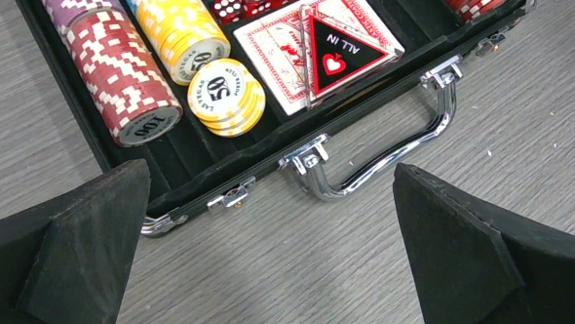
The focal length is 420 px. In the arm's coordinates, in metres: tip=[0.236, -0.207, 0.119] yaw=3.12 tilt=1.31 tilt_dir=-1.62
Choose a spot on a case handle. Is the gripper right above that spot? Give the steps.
Case handle: pixel (307, 158)
Spot straight below the gripper: (254, 229)
Error right in the picture ~ 0.026 m
Error up in the picture ~ 0.032 m
Picture right, in the arm's axes = (cos(yaw), sin(yaw)) = (cos(3.12), sin(3.12)) = (-1.000, 0.022)
Picture up, in the arm's axes = (-sin(yaw), cos(yaw)) = (-0.022, -1.000)
Move = error right * picture right + error up * picture up = 0.026 * (-1.000, 0.022) + 0.032 * (-0.022, -1.000) = (-0.027, -0.031) m
Target = tip + move = (0.236, -0.207) + (-0.027, -0.031) = (0.209, -0.238) m
Distance to move = sqrt((-0.027)**2 + (-0.031)**2) = 0.041 m
Lined up (within 0.02 m)? 0.041 >= 0.02, so no
